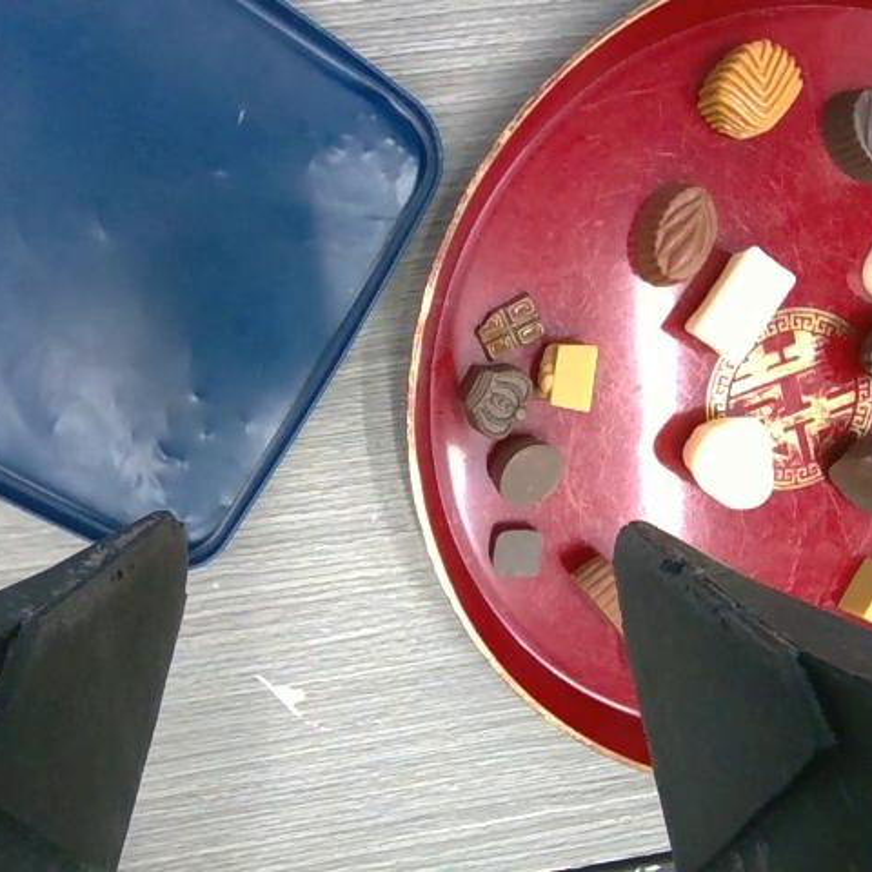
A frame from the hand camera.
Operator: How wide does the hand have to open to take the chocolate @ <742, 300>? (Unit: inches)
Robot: Approximately 0.9 in
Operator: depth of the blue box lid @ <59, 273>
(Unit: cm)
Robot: Approximately 26.5 cm
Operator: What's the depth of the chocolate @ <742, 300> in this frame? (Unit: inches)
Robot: Approximately 10.8 in
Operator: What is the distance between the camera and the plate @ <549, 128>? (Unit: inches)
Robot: Approximately 10.7 in
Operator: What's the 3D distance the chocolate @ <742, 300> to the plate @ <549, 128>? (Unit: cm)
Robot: Approximately 9.0 cm
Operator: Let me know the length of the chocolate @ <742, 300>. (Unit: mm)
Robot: Approximately 37 mm
